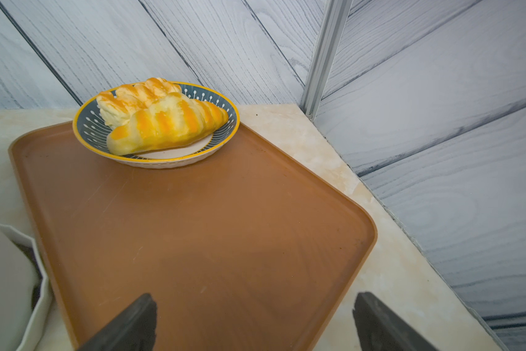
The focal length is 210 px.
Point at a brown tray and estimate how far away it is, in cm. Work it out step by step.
Position in the image: (231, 234)
Endpoints: (36, 235), (375, 239)
Size in pixels = √((375 - 36)² + (239 - 235)²) = 339 px
Physical size ≈ 32.4 cm
Depth = focal length · physical size / size in pixels = 210 · 32.4 / 339 = 20.1 cm
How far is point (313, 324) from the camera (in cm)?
16.5
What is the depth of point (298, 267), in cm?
19.6
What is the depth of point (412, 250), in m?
0.230
